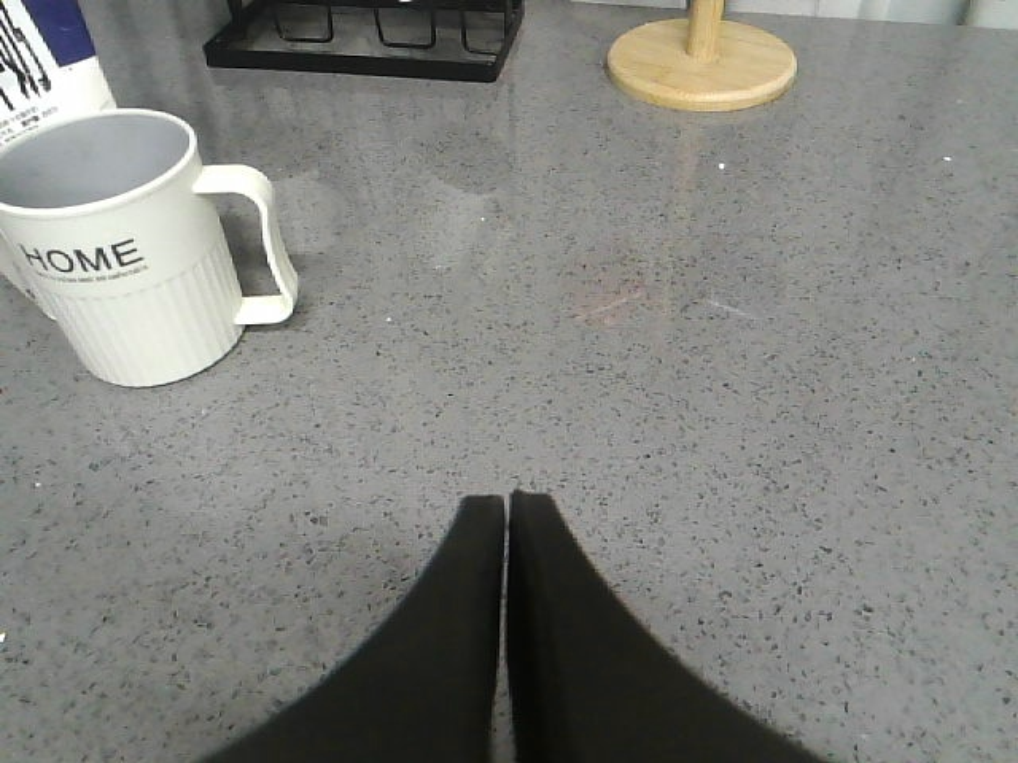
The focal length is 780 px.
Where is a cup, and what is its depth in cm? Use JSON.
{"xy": [132, 245], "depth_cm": 30.5}
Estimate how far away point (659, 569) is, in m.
0.284
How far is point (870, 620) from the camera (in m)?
0.268
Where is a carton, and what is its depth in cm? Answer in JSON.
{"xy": [48, 65], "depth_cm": 34.0}
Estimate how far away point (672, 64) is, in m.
0.564
